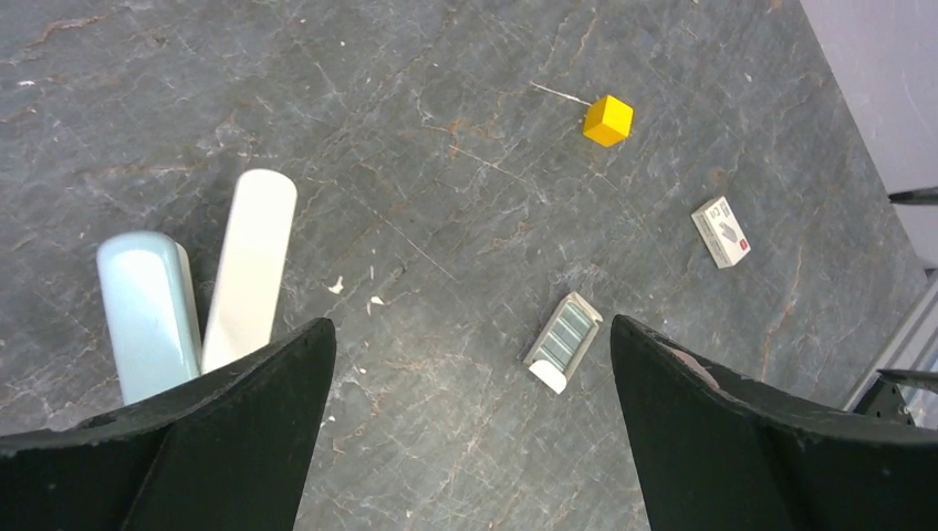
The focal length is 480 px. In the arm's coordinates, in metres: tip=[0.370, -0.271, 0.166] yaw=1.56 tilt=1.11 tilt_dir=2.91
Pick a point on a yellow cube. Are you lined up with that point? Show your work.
Yellow cube: at (607, 126)
Going straight down, the gripper lands at: (372, 341)
Error right in the picture ≈ 0.166 m
Error up in the picture ≈ 0.159 m
Picture right, in the arm's axes = (cos(yaw), sin(yaw)) = (cos(1.56), sin(1.56)) = (0.011, 1.000)
Picture up, in the arm's axes = (-sin(yaw), cos(yaw)) = (-1.000, 0.011)
Move = error right · picture right + error up · picture up = 0.166 · (0.011, 1.000) + 0.159 · (-1.000, 0.011) = (-0.157, 0.168) m
Goal = tip + move = (0.370, -0.271) + (-0.157, 0.168) = (0.213, -0.103) m
Length of the move = √((-0.157)² + 0.168²) = 0.230 m
Lined up (within 0.02 m)? 0.230 ≥ 0.02, so no
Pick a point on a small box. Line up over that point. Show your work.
Small box: at (715, 220)
Going straight down, the gripper lands at: (372, 341)
Error right in the picture ≈ 0.285 m
Error up in the picture ≈ 0.101 m
Picture right, in the arm's axes = (cos(yaw), sin(yaw)) = (cos(1.56), sin(1.56)) = (0.011, 1.000)
Picture up, in the arm's axes = (-sin(yaw), cos(yaw)) = (-1.000, 0.011)
Move = error right · picture right + error up · picture up = 0.285 · (0.011, 1.000) + 0.101 · (-1.000, 0.011) = (-0.098, 0.286) m
Goal = tip + move = (0.370, -0.271) + (-0.098, 0.286) = (0.272, 0.015) m
Length of the move = √((-0.098)² + 0.286²) = 0.302 m
Lined up before the move (within 0.02 m)? 0.302 ≥ 0.02, so no
